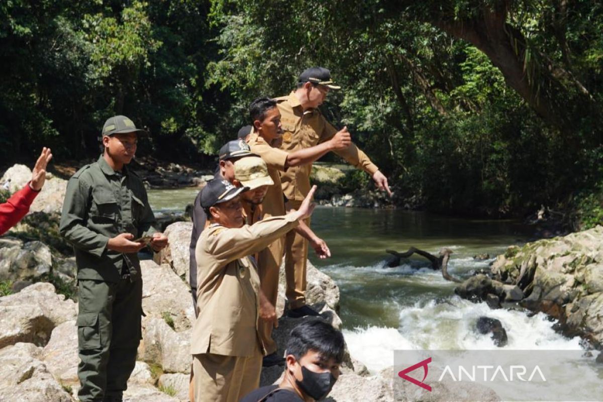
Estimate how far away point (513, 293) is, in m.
11.340
